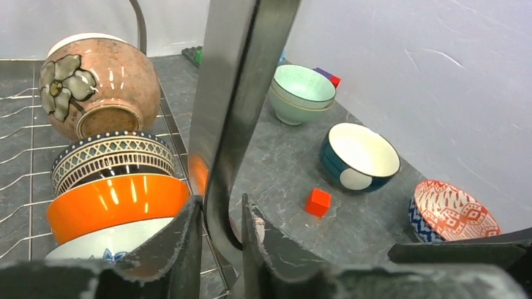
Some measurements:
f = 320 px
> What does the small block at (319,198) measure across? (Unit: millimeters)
30
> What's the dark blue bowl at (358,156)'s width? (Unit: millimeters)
103
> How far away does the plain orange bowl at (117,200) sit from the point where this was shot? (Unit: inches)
9.0
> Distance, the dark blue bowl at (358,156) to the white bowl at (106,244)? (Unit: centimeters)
39.0
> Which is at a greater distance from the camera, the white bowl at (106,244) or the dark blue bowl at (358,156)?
dark blue bowl
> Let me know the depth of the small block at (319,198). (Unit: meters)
0.424
